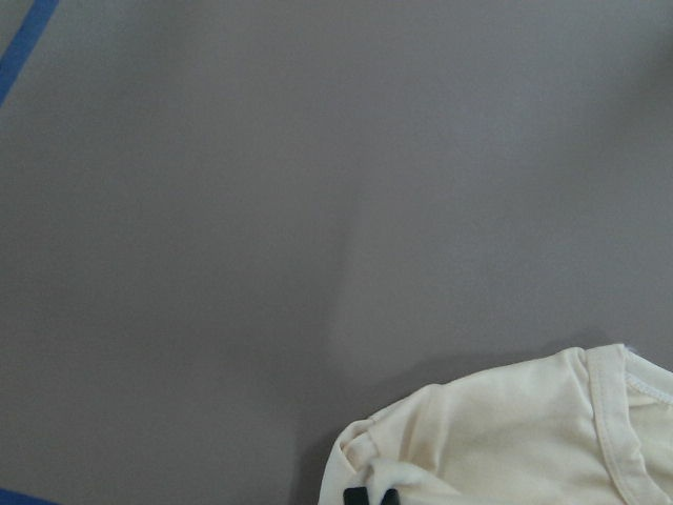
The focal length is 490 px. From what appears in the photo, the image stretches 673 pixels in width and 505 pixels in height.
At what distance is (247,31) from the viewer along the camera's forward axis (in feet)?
0.812

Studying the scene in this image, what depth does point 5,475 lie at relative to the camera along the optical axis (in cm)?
18.2

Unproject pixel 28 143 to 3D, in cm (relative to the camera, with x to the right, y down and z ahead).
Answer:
(-13.5, -4.9, 21.4)

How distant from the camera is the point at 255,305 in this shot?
8.47 inches

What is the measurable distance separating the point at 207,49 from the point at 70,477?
198 mm

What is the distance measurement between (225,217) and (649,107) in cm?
25.1

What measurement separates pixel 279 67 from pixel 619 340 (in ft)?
0.719

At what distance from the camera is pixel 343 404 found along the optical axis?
21.2 cm

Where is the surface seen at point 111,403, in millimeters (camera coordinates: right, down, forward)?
(-90, 59, 195)

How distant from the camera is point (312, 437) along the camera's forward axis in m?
0.206

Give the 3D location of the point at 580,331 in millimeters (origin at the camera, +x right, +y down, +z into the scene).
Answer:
(121, 38, 242)

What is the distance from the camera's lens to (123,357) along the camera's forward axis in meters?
0.200

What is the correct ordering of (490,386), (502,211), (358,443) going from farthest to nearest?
(502,211) > (490,386) > (358,443)

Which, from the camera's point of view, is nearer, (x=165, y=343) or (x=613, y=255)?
(x=165, y=343)

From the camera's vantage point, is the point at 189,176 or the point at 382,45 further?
the point at 382,45

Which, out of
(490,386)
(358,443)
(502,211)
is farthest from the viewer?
(502,211)

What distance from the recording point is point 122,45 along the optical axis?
9.17 inches

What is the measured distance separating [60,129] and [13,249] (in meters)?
0.057

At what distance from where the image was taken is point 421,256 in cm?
23.6

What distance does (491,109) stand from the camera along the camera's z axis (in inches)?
10.38

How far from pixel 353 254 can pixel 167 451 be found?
114 millimetres

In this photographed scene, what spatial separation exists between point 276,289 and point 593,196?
6.97 inches
